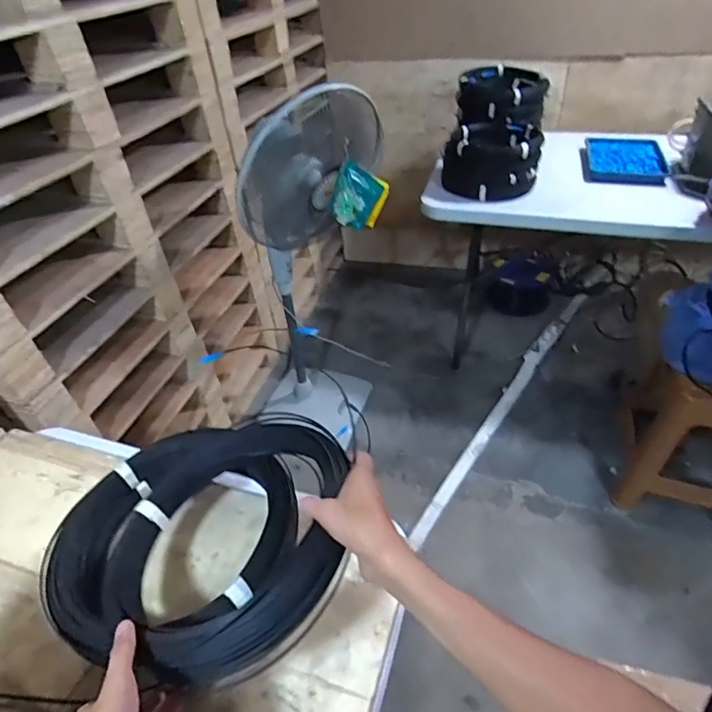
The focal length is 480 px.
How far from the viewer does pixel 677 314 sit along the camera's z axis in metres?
1.282

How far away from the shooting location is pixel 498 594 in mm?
1383

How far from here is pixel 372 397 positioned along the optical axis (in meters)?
1.809

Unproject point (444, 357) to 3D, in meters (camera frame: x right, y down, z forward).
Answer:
(0.375, 0.005, 2.046)

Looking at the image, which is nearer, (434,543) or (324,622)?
(324,622)

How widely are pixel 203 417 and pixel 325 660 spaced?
3.926ft

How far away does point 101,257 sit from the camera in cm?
121.7

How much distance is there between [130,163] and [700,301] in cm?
163.4

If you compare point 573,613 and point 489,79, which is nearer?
point 573,613

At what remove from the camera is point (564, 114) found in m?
2.168

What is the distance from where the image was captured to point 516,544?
143.0cm

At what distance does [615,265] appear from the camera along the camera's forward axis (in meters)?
2.369

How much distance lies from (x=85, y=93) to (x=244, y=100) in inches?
41.04

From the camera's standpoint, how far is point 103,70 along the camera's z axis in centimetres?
137.7

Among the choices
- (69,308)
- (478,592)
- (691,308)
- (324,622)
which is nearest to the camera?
(324,622)

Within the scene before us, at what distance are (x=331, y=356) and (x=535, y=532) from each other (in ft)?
3.263

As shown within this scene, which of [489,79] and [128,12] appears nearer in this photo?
[128,12]

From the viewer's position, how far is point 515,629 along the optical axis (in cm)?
38.5

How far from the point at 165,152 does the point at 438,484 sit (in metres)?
1.403

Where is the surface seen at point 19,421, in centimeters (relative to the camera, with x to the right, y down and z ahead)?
(-74.3, 14.4, 106.7)

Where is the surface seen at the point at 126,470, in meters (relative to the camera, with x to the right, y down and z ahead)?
(-0.338, 0.168, 0.713)

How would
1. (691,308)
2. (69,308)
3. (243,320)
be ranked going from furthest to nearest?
(243,320) → (691,308) → (69,308)

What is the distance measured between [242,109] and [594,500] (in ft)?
6.607
